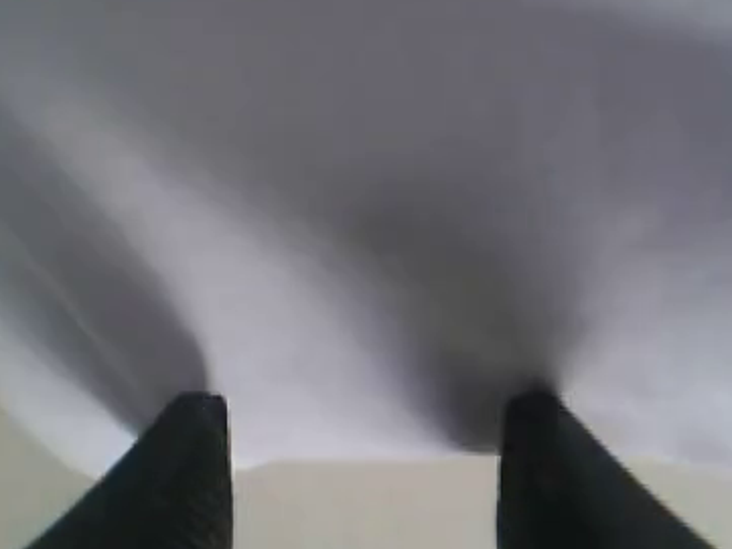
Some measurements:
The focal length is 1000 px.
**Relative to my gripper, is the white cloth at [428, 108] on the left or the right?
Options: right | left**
right

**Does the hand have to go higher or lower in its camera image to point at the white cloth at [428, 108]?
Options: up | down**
up

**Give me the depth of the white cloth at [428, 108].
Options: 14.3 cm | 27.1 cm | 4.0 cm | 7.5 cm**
14.3 cm

